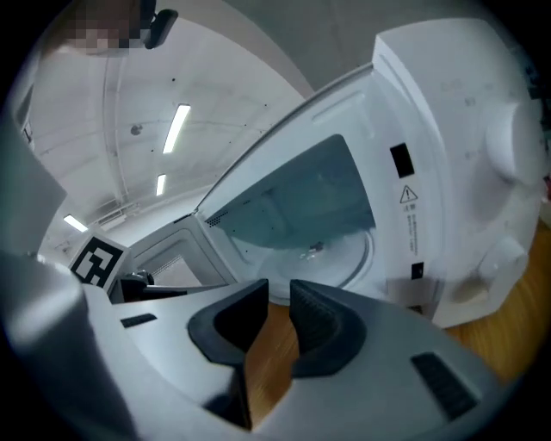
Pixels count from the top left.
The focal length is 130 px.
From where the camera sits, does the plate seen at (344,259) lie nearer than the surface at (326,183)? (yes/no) Yes
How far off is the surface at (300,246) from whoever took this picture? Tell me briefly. The distance from the camera to the surface at (300,246) is 33.1 cm.
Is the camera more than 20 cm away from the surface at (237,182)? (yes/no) No
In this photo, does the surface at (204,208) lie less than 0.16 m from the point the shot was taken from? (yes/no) No
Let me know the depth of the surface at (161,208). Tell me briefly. The range from the camera to the surface at (161,208) is 334.9 cm.
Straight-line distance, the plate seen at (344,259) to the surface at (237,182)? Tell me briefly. The straight-line distance between the plate seen at (344,259) and the surface at (237,182) is 21.5 cm.
